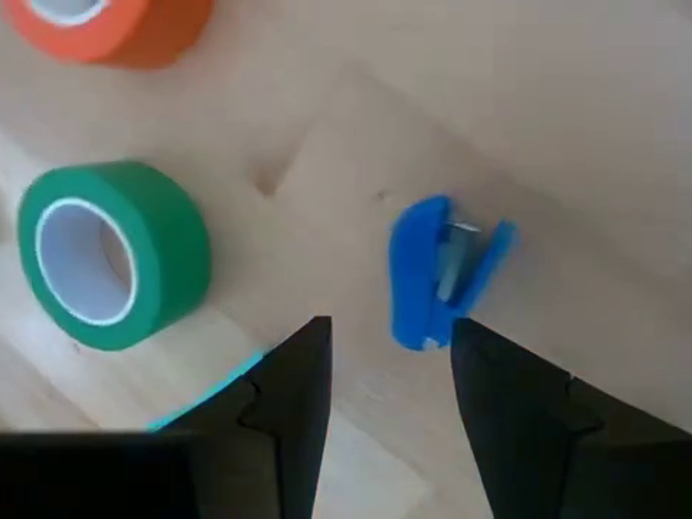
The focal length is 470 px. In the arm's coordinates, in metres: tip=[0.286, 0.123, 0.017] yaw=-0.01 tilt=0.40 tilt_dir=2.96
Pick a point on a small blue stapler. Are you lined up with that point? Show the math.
Small blue stapler: at (438, 271)
Going straight down, the gripper lands at: (412, 316)
Error right in the image: about 0.005 m
Error up in the image: about 0.012 m
Image right, in the arm's axes = (cos(yaw), sin(yaw)) = (cos(-0.01), sin(-0.01)) = (1.000, -0.010)
Image up, in the arm's axes = (-sin(yaw), cos(yaw)) = (0.010, 1.000)
Move = error right * image right + error up * image up = 0.005 * (1.000, -0.010) + 0.012 * (0.010, 1.000) = (0.005, 0.012) m
Goal = tip + move = (0.286, 0.123) + (0.005, 0.012) = (0.291, 0.135) m
Distance to move = sqrt(0.005^2 + 0.012^2) = 0.013 m
Lined up (within 0.02 m)? 0.013 < 0.02, so yes
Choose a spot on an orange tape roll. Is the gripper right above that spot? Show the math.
Orange tape roll: at (110, 26)
Going straight down, the gripper lands at: (412, 316)
Error right in the image: about -0.082 m
Error up in the image: about 0.072 m
Image right, in the arm's axes = (cos(yaw), sin(yaw)) = (cos(-0.01), sin(-0.01)) = (1.000, -0.010)
Image up, in the arm's axes = (-sin(yaw), cos(yaw)) = (0.010, 1.000)
Move = error right * image right + error up * image up = -0.082 * (1.000, -0.010) + 0.072 * (0.010, 1.000) = (-0.081, 0.073) m
Goal = tip + move = (0.286, 0.123) + (-0.081, 0.073) = (0.205, 0.196) m
Distance to move = sqrt((-0.081)^2 + 0.073^2) = 0.109 m
Lined up (within 0.02 m)? 0.109 >= 0.02, so no
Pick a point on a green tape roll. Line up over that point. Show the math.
Green tape roll: at (111, 253)
Going straight down, the gripper lands at: (412, 316)
Error right in the image: about -0.113 m
Error up in the image: about 0.003 m
Image right, in the arm's axes = (cos(yaw), sin(yaw)) = (cos(-0.01), sin(-0.01)) = (1.000, -0.010)
Image up, in the arm's axes = (-sin(yaw), cos(yaw)) = (0.010, 1.000)
Move = error right * image right + error up * image up = -0.113 * (1.000, -0.010) + 0.003 * (0.010, 1.000) = (-0.113, 0.004) m
Goal = tip + move = (0.286, 0.123) + (-0.113, 0.004) = (0.173, 0.127) m
Distance to move = sqrt((-0.113)^2 + 0.004^2) = 0.113 m
Lined up already (within 0.02 m)? 0.113 >= 0.02, so no
